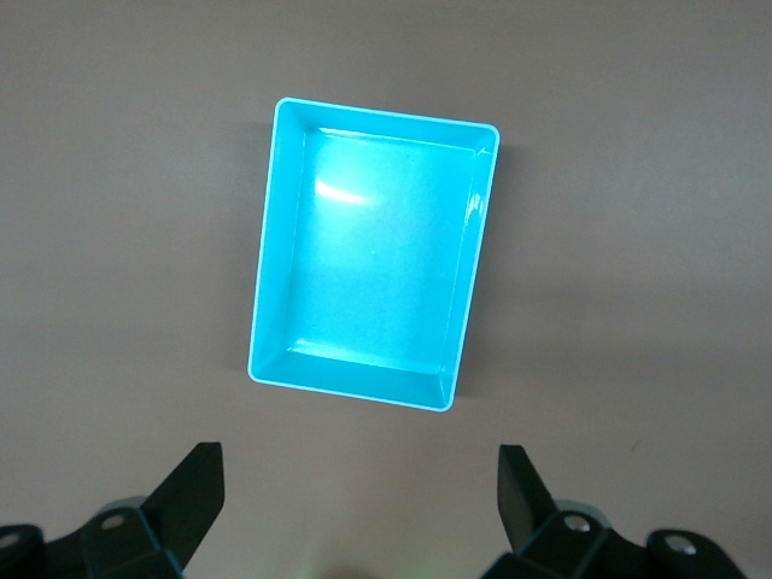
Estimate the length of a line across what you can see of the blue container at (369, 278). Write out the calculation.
Physical size ≈ 32.5 cm
Edges: (348, 396), (389, 112)
Size in pixels = √((389 - 348)² + (396 - 112)²) = 287 px
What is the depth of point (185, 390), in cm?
65.6
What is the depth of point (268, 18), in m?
0.577
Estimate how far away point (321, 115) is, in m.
0.524
